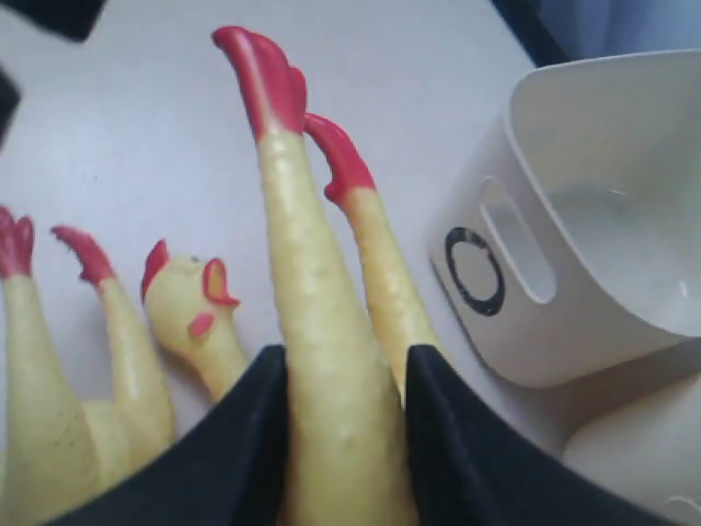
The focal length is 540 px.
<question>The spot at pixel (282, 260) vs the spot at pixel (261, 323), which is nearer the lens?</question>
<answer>The spot at pixel (282, 260)</answer>
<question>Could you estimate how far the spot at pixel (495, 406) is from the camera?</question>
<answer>37.9 centimetres</answer>
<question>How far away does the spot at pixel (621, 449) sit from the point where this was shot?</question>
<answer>30.6 centimetres</answer>
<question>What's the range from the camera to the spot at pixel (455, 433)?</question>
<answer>8.1 centimetres</answer>
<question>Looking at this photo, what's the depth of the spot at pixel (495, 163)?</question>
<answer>31.9 centimetres</answer>
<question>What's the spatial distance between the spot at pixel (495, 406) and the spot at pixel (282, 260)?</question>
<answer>30.5 centimetres</answer>
